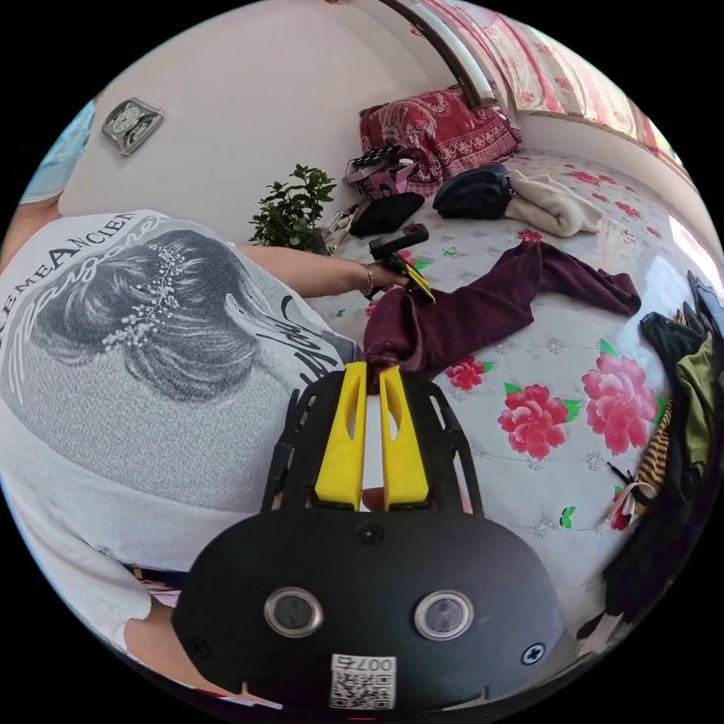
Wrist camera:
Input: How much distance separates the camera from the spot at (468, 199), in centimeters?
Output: 55.0 cm
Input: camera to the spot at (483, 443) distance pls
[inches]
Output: 12.8 in
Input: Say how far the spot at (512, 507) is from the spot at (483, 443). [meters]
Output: 0.124 m
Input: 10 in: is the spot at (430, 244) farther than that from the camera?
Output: Yes
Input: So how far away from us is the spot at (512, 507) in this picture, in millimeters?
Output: 244 mm
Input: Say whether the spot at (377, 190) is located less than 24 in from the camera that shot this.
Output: No
